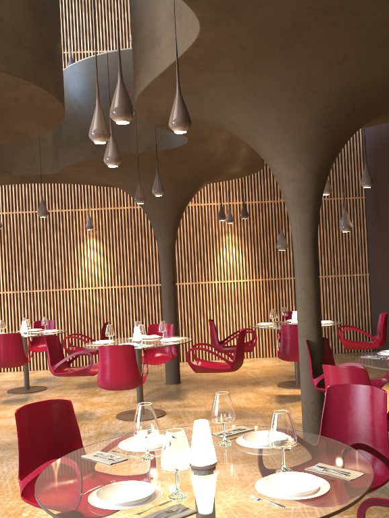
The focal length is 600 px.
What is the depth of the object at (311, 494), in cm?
268.0
